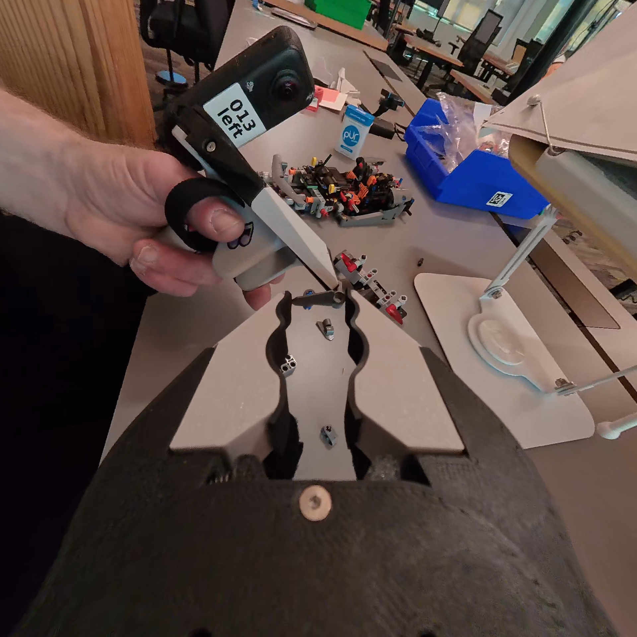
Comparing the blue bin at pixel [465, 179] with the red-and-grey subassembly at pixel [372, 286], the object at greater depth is the blue bin.
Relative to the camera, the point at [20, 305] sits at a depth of 20.4 cm.
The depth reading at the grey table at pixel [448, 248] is 43.6 cm.
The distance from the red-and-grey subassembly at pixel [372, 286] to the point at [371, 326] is 20.8 cm.
